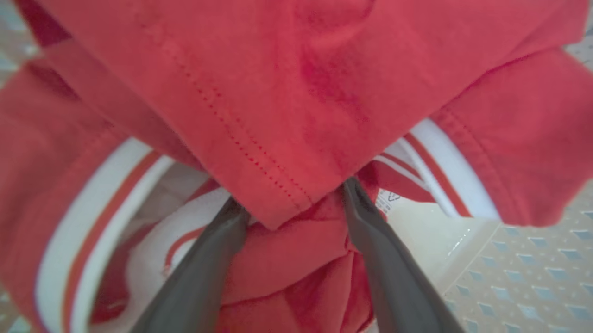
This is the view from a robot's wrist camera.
**What is the distance between the camera and the surface at (440, 243) (metres)?**
0.148 metres

**Let me know the depth of the surface at (400, 221). (Unit: metres)**
0.147 metres

**Determine the distance from the surface at (453, 249) to the surface at (458, 231). (Unit: metres)**
0.013 metres

**Please estimate how far the surface at (440, 243) lies from the surface at (400, 221). (Unit: metres)**
0.032 metres

**what depth is the surface at (458, 231) at
(Unit: metres)**
0.150 metres

